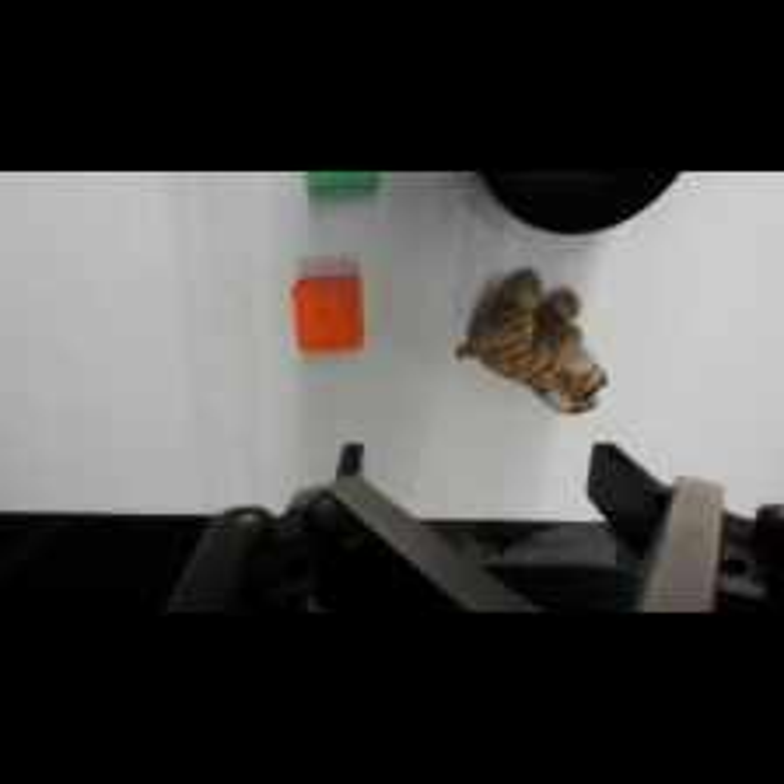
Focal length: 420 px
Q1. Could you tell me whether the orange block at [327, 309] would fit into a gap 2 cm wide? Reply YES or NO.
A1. NO

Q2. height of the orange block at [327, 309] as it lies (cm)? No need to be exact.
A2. ~5 cm

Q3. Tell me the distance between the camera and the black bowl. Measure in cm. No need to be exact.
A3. ~36 cm

